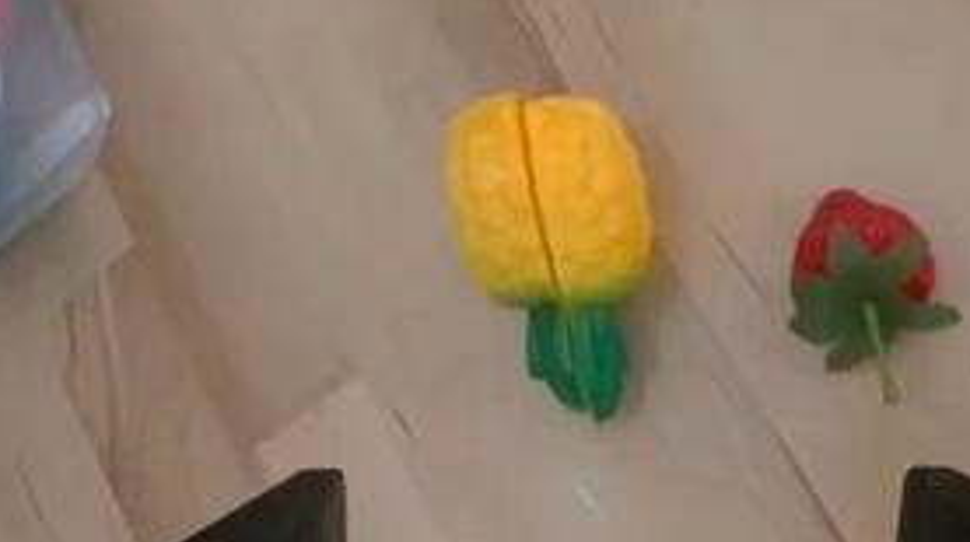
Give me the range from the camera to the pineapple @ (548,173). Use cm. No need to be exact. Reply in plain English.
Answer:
The distance from the camera to the pineapple @ (548,173) is 26 centimetres.
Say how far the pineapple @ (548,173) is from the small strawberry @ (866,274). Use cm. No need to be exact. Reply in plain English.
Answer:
The direct distance between the pineapple @ (548,173) and the small strawberry @ (866,274) works out to 7 centimetres.
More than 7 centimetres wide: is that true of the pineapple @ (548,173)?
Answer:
no
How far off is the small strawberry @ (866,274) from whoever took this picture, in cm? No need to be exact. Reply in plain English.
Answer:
The camera sees the small strawberry @ (866,274) at a depth of 25 centimetres.
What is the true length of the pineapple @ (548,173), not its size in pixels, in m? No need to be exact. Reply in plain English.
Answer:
The real-world length of the pineapple @ (548,173) comes to approximately 0.07 metres.
